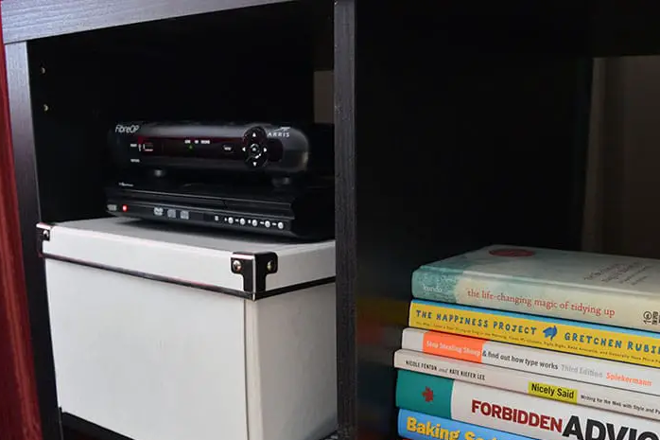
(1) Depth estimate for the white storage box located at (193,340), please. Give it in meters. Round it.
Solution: 0.85
